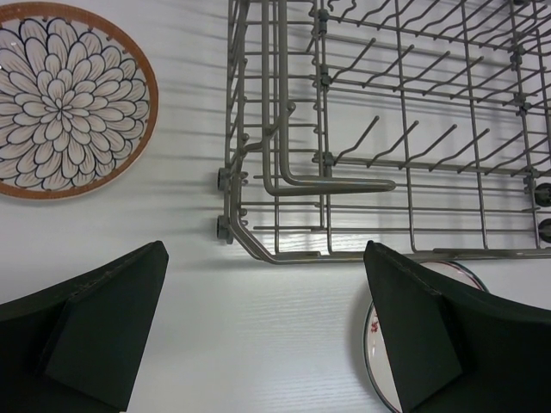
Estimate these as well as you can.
(1) Splitting the image down the middle and listing items per half, on which half's list, right or left, does the plate at (x=377, y=365) not appear?
Solution: left
(2) If the robot was trying to centre the rack at (x=439, y=83), did its aim overshoot to the right?
Solution: no
(3) Which side of the plate at (x=377, y=365) would you tap to send it away from the middle of the picture, right or left?
Solution: left
